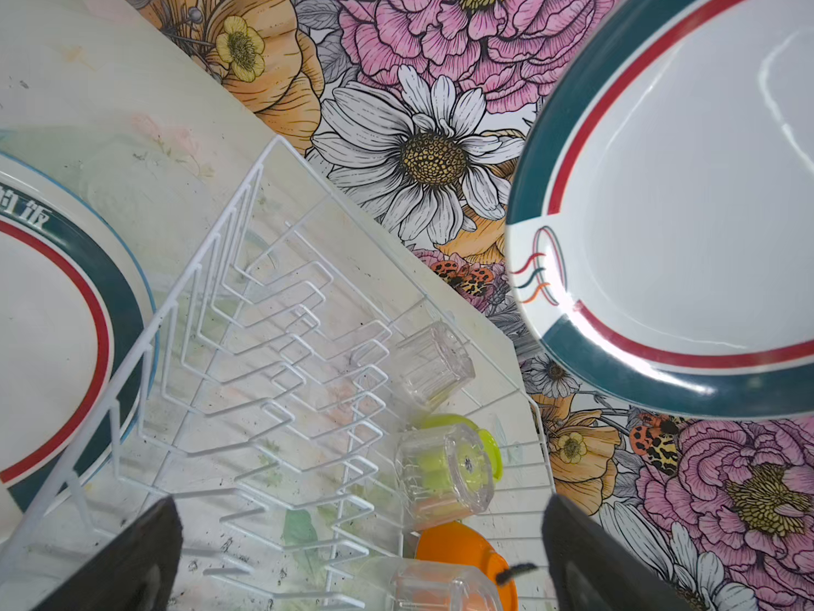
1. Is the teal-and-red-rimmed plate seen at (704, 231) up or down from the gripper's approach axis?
up
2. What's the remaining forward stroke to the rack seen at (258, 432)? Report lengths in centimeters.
roughly 17.3 cm
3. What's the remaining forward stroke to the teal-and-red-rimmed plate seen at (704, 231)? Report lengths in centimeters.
roughly 10.1 cm
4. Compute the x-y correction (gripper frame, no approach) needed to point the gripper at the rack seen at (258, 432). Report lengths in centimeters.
left: 8.5 cm, down: 13.7 cm
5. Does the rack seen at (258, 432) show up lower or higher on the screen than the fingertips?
higher
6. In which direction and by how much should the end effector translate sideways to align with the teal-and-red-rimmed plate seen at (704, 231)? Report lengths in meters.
right: 0.156 m
